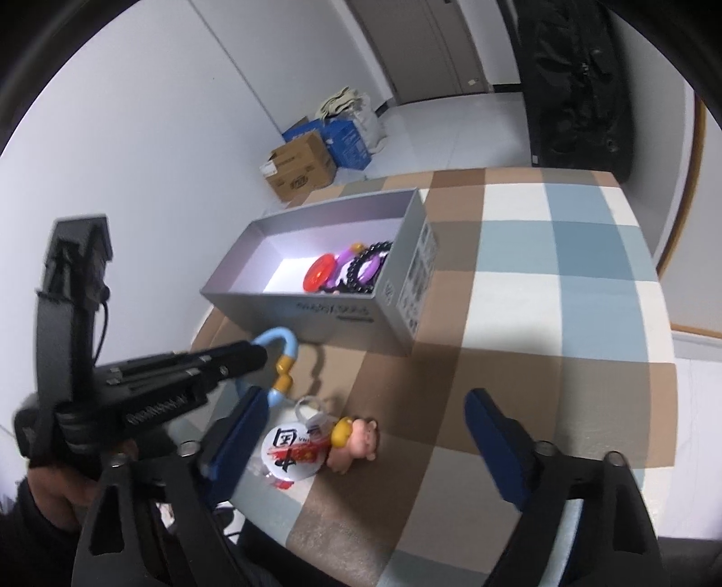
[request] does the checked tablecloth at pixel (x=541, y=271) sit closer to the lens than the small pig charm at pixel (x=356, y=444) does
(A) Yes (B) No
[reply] B
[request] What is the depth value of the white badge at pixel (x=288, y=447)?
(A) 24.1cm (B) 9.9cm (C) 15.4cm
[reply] C
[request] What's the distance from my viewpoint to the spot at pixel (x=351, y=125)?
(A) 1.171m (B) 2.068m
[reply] A
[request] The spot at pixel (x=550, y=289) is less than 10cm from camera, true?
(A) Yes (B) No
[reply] B
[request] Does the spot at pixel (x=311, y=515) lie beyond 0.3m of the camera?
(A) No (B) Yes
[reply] A
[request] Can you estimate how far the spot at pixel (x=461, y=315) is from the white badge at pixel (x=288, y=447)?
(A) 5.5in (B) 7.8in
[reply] A
